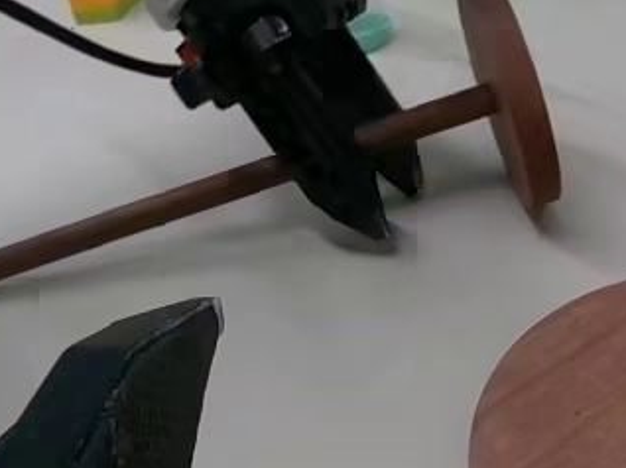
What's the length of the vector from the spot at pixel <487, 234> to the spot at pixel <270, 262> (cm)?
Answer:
8.3 cm
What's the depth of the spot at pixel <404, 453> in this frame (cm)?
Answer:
22.1 cm
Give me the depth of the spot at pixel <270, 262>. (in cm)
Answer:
30.2 cm
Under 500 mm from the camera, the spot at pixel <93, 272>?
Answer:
Yes
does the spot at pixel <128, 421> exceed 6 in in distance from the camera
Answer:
No
